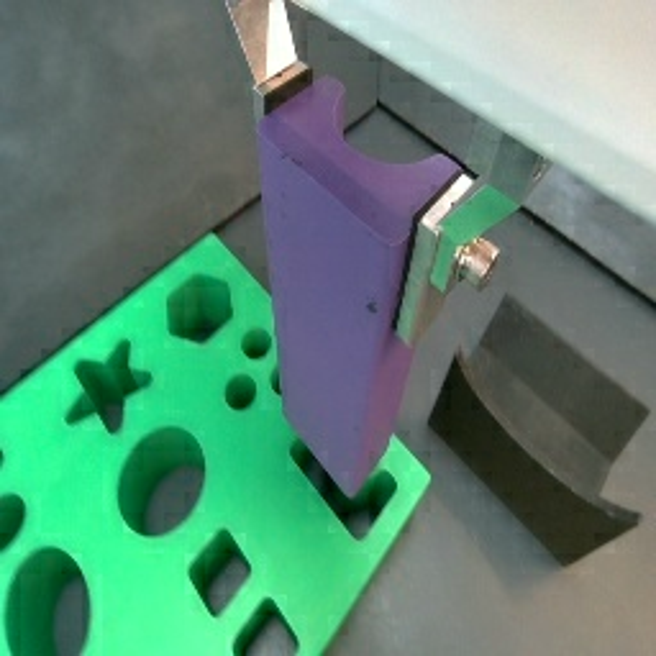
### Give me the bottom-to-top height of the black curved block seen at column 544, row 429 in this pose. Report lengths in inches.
2.6

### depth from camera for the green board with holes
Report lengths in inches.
10.8

